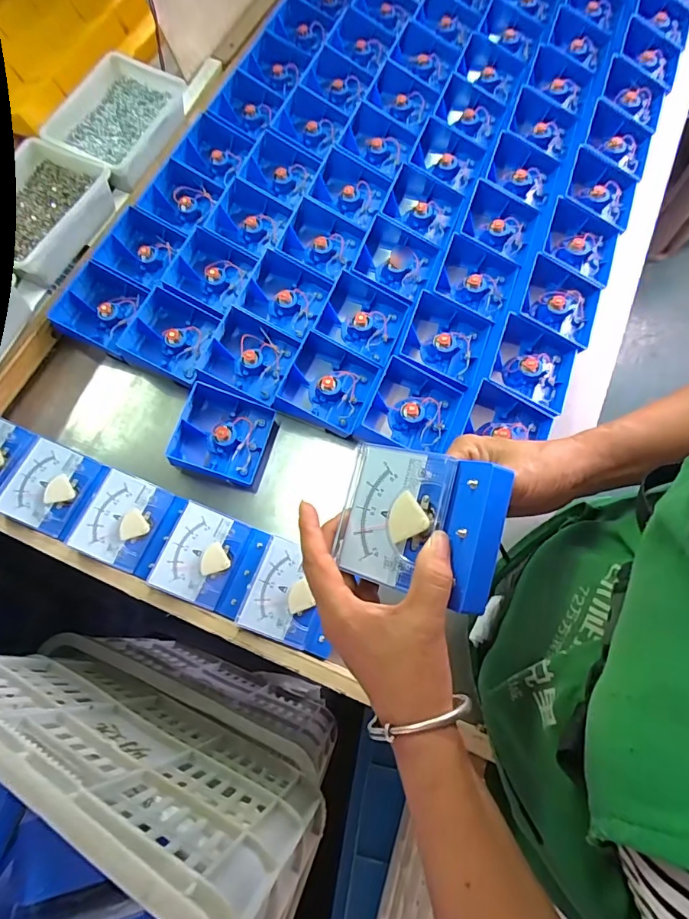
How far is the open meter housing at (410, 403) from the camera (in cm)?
50.5
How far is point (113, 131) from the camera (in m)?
0.586
